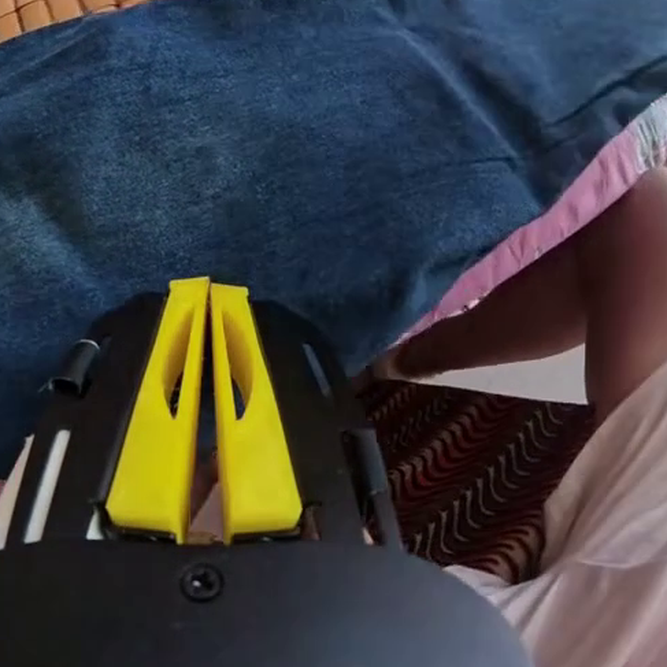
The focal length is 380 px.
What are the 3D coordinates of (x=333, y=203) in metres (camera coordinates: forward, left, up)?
(0.205, -0.002, 0.070)

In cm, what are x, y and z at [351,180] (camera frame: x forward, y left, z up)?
(20.9, -1.3, 8.5)

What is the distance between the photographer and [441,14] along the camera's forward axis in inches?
9.86

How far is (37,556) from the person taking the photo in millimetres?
42

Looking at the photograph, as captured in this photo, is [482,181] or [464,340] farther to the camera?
[464,340]

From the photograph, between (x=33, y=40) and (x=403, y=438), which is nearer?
(x=33, y=40)

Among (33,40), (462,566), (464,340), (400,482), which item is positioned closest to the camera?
(33,40)

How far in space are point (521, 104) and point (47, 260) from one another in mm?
338

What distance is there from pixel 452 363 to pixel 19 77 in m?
0.69

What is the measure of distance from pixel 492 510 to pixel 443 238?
0.23m

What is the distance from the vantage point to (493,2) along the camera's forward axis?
0.27 metres

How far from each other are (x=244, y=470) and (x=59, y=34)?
276mm

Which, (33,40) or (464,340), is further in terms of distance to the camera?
(464,340)

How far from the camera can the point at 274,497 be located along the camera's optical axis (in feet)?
0.22

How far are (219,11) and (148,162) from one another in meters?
0.13

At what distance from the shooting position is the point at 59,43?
6.03 inches

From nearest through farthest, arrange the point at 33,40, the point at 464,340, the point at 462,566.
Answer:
1. the point at 33,40
2. the point at 462,566
3. the point at 464,340

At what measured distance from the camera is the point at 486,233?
0.23m

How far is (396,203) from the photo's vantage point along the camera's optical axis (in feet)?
0.71

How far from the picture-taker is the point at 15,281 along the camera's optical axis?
14.6 cm

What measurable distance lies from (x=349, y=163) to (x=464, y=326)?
48.6cm

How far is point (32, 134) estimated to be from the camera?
14.9cm

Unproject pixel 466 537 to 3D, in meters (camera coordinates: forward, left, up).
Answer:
(0.296, -0.117, -0.165)
